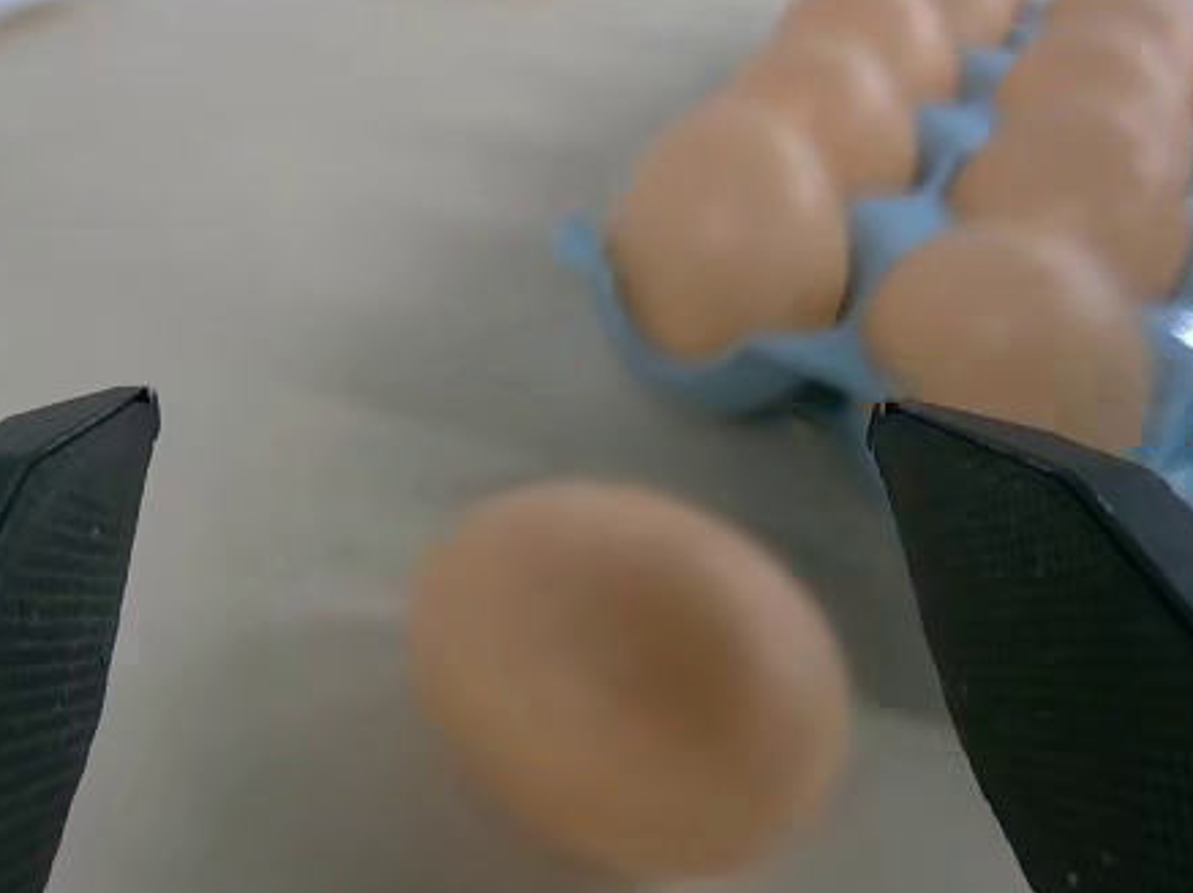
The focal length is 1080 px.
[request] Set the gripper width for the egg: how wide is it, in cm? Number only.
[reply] 5
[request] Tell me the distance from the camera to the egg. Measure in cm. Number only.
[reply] 10
